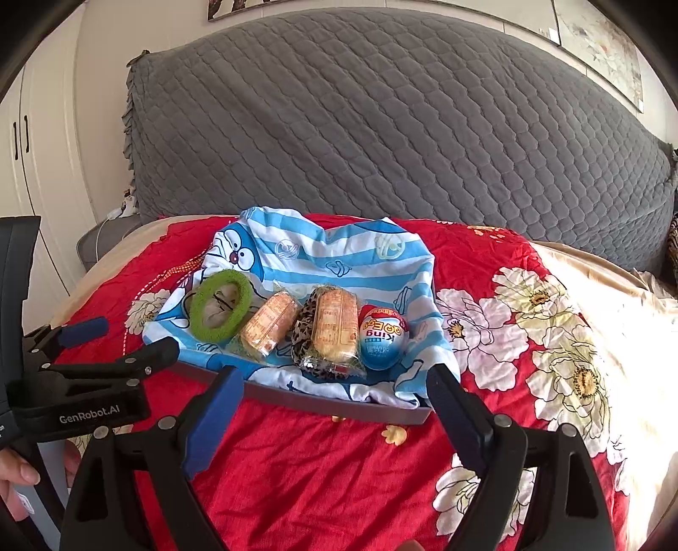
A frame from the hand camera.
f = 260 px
> Estimate depth: the leopard scrunchie seen at (306,335). Reply in plain English.
About 9.5 inches from the camera.
> The grey quilted headboard cover seen at (403,127) and the wrapped snack cake seen at (269,324): which one is nearer to the camera? Reply in plain English.
Pretty sure it's the wrapped snack cake.
> Distance of the blue-striped cartoon cloth seen at (339,259) from the lens? Reply in plain English.
The blue-striped cartoon cloth seen at (339,259) sits about 13.6 inches away.
> How far is the blue egg toy seen at (382,339) from me, looking through this camera? Reply in plain English.
Maybe 9.0 inches.
> Pick the nearer of the spot at pixel (451,472) and the grey tray seen at (297,403). Reply in plain English.
It looks like the spot at pixel (451,472) is nearer.
> Relative to the camera, is the red floral bedspread seen at (509,339) farther off than the spot at pixel (209,407)?
yes
> How much is the distance from the red floral bedspread seen at (509,339) to the blue-striped cartoon cloth seen at (339,259)? Reply in plain English.
The distance is about 9.4 inches.
